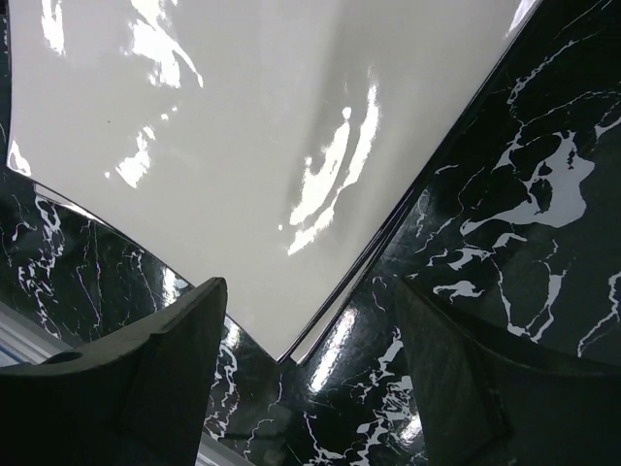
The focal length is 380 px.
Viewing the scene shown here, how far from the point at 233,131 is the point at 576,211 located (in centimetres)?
15.3

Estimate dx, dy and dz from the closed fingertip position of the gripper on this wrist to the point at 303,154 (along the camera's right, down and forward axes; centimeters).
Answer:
(-0.3, -5.6, 2.1)

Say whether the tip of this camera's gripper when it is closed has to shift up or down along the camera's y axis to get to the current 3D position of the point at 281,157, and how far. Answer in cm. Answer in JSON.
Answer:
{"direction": "up", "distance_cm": 5.6}

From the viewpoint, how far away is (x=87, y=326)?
37.0 cm

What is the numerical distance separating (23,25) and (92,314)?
0.25 m

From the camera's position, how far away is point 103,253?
0.30m

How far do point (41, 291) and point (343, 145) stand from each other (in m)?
0.37

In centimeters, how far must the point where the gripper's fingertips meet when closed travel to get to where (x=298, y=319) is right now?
7.1

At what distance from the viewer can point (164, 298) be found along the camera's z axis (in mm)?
297

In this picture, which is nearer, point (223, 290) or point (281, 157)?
point (223, 290)

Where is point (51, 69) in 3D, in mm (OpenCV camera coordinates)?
(-138, -88, 197)

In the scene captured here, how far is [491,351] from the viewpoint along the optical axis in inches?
2.98

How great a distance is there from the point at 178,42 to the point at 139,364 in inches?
5.80

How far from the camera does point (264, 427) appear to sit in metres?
0.33

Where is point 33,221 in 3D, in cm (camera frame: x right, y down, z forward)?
(-24.0, -1.3, 32.1)

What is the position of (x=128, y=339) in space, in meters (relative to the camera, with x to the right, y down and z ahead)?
(-0.042, 0.023, 0.086)

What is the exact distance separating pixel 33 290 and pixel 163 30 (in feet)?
1.11

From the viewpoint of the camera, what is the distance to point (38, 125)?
8.51 inches

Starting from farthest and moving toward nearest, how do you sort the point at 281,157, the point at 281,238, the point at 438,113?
the point at 281,238 > the point at 281,157 > the point at 438,113

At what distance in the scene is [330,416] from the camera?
0.929 feet

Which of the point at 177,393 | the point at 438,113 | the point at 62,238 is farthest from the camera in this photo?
the point at 62,238

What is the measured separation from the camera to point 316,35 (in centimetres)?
14.3

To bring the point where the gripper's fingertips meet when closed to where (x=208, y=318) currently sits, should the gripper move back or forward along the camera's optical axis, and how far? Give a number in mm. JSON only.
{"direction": "back", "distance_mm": 25}

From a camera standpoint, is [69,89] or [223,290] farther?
[69,89]

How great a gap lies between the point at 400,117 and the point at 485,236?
2.78 inches

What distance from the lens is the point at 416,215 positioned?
0.18 m

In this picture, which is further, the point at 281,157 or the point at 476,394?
the point at 281,157
